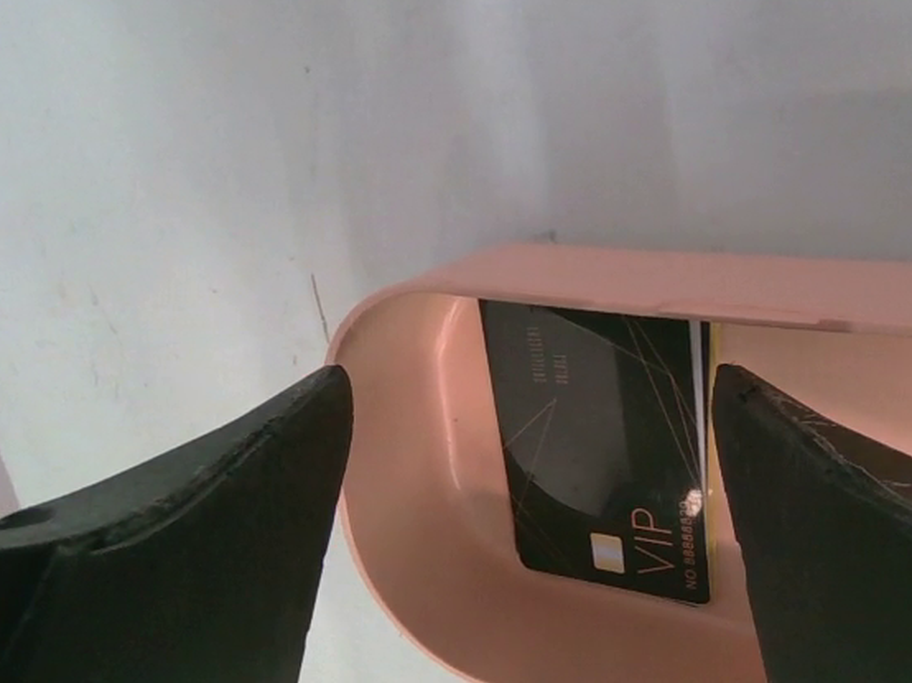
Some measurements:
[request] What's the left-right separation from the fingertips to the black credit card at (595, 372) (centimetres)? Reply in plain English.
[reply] 1.6 cm right or so.
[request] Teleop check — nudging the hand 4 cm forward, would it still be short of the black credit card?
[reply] no
